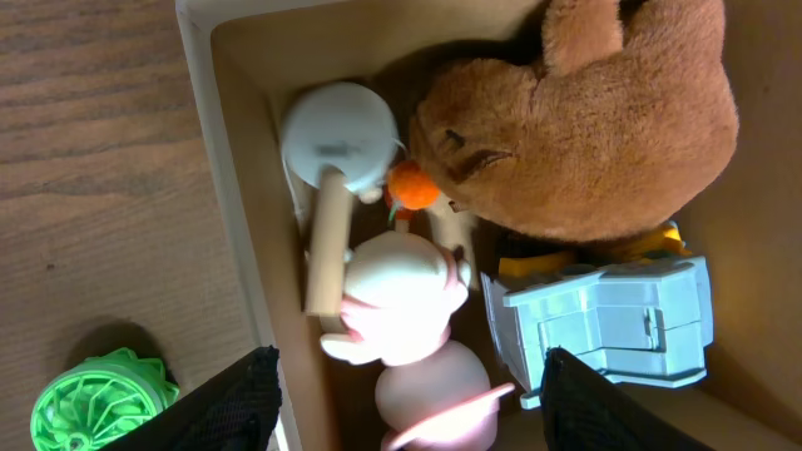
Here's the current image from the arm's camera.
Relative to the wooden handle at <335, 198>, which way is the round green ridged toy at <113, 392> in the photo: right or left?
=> left
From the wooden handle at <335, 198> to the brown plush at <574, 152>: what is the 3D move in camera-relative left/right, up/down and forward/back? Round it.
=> right 9 centimeters; up 1 centimeter; back 4 centimeters
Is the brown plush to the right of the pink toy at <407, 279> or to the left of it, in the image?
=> right
